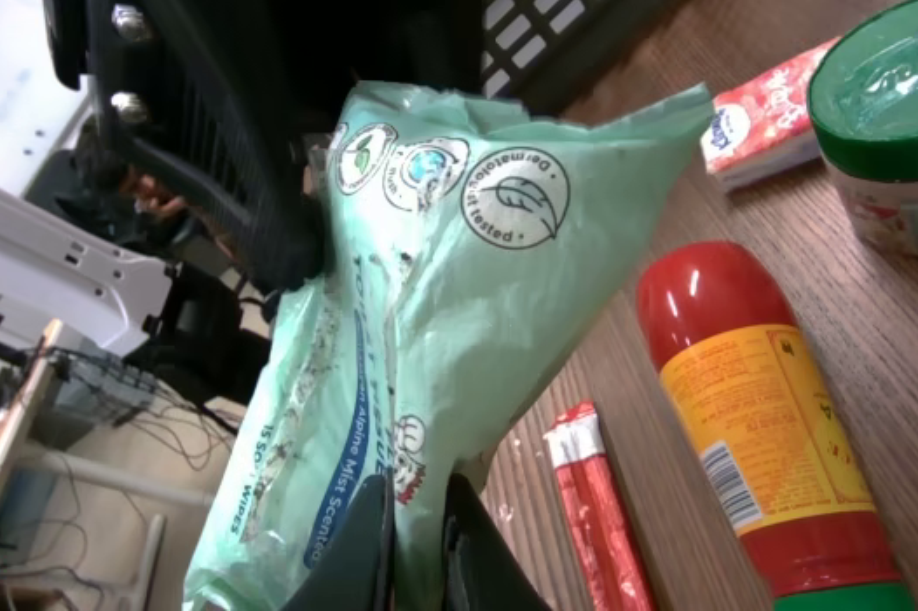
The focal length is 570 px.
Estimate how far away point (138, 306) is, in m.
0.40
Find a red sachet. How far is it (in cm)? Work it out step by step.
Position in the image: (590, 505)
Edge pixels: (568, 520), (621, 505)
Apparent size = √((621 - 568)² + (520 - 505)²) = 55 px
True size ≈ 2.7 cm
Distance from the camera = focal length · true size / apparent size = 570 · 2.7 / 55 = 28.0 cm
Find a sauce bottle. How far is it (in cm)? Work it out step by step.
Position in the image: (758, 437)
Edge pixels: (705, 474), (835, 409)
Apparent size = √((835 - 705)² + (474 - 409)²) = 145 px
True size ≈ 5.2 cm
Distance from the camera = focal length · true size / apparent size = 570 · 5.2 / 145 = 20.4 cm
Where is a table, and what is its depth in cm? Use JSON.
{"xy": [915, 350], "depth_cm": 22.7}
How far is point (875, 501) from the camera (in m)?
0.21
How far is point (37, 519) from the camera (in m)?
2.42
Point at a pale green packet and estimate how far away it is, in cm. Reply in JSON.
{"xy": [426, 278], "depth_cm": 7.6}
